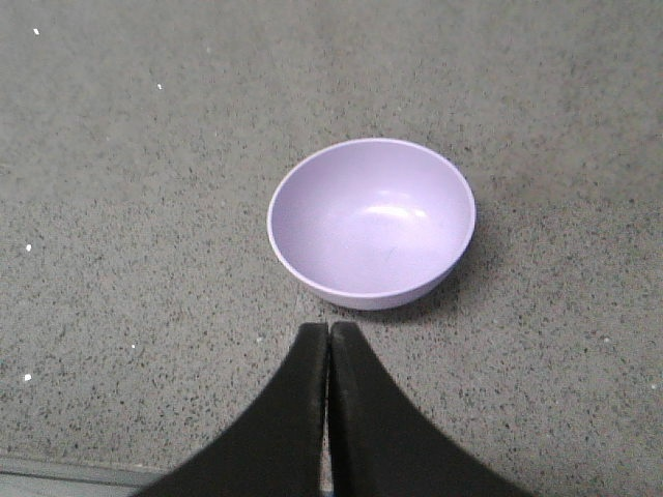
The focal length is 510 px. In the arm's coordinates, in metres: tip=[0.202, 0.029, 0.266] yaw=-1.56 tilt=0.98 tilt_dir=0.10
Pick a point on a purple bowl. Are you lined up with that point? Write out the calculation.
Purple bowl: pixel (370, 221)
Going straight down, the gripper lands at: (364, 496)
Gap right in the image ≈ 0.011 m
Gap up in the image ≈ 0.182 m
Image right, in the arm's axes = (cos(yaw), sin(yaw)) = (cos(-1.56), sin(-1.56)) = (0.011, -1.000)
Image up, in the arm's axes = (-sin(yaw), cos(yaw)) = (1.000, 0.011)
Move = gap right × image right + gap up × image up = 0.011 × (0.011, -1.000) + 0.182 × (1.000, 0.011) = (0.182, -0.009) m
Goal = tip + move = (0.202, 0.029) + (0.182, -0.009) = (0.384, 0.020) m
Length of the move = √(0.182² + (-0.009)²) = 0.182 m
Lined up (within 0.02 m)? 0.182 ≥ 0.02, so no
